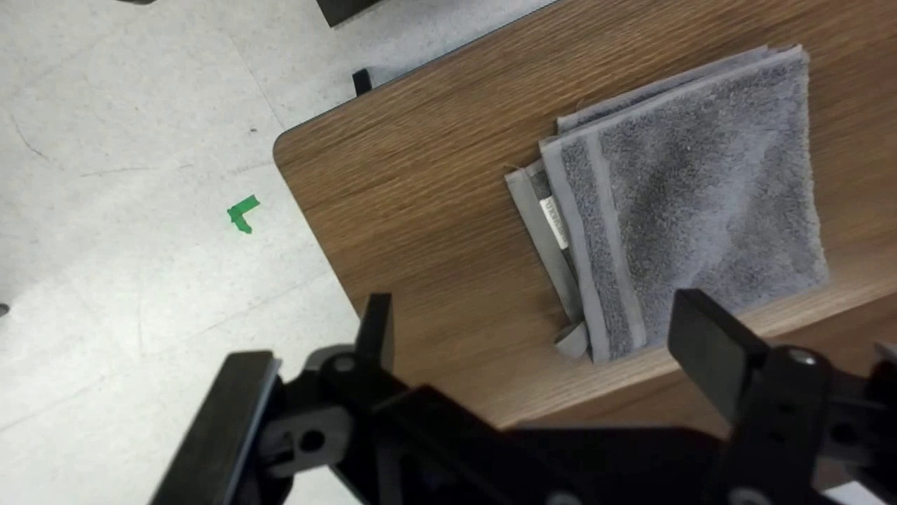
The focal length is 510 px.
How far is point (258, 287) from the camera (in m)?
1.17
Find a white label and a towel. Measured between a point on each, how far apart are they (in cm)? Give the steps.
White label: at (549, 205), depth ≈ 36.7 cm
Towel: at (680, 176), depth ≈ 35.2 cm
Difference across the image ≈ 8.8 cm
Depth difference = 36.7 − 35.2 = 1.5 cm
Total distance = √(difference across the image² + depth difference²) = √(8.8² + 1.5²) = 8.9 cm
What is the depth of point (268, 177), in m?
1.09
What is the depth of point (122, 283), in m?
1.16
